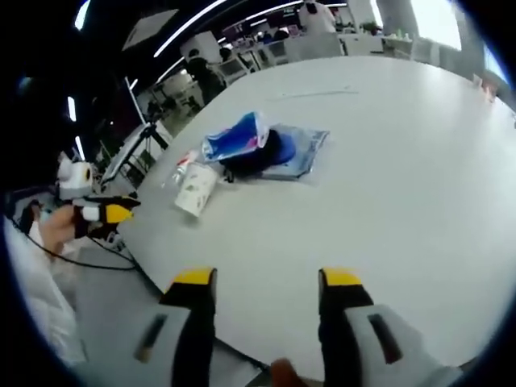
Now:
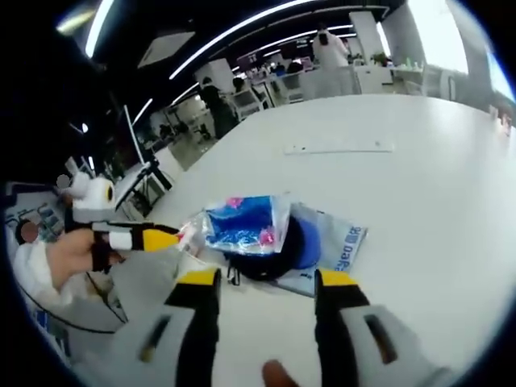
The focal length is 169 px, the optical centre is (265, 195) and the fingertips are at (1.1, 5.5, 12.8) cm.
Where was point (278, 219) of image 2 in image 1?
[261, 127]
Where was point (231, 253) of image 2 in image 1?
[226, 159]
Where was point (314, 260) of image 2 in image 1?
[289, 155]
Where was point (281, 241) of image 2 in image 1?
[263, 141]
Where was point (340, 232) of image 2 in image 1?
[308, 135]
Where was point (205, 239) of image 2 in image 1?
[205, 157]
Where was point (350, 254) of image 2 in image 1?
[315, 145]
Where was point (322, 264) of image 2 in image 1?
[295, 157]
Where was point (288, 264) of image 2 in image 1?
[270, 161]
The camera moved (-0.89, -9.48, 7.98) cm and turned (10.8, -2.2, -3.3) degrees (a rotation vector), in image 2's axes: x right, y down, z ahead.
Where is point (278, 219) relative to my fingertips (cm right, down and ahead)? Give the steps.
Match in image 1: (261, 127)
Lens distortion: too large to triangulate
Depth by eye: about 21.6 cm
Right of the camera = (x - centre x) * depth / focal length = (278 - 265) * 21.6 / 169 = 1.7 cm
Down from the camera = (y - centre y) * depth / focal length = (219 - 195) * 21.6 / 169 = 3.1 cm
Offset = (right, down, depth) - fingertips = (1.7, 3.1, 21.6) - (1.1, 5.5, 12.8) = (0.6, -2.4, 8.8) cm
Would closing now pinch that exact spot? no
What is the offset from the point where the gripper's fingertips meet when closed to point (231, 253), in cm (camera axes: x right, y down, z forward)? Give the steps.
Match in image 1: (226, 159)
Lens distortion: too large to triangulate
Depth by eye: about 22.8 cm
Right of the camera: about -4.8 cm
Down from the camera: about 8.2 cm
Offset = (right, down, depth) - fingertips = (-4.8, 8.2, 22.8) - (1.1, 5.5, 12.8) = (-5.9, 2.7, 10.0) cm
Would closing now pinch that exact spot? no
